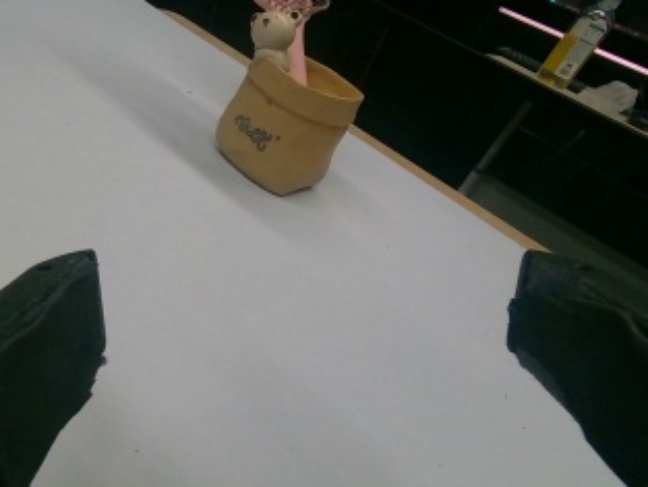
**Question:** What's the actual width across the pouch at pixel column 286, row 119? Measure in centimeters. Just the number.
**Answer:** 7.6

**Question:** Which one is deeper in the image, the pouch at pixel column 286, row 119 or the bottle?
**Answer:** bottle

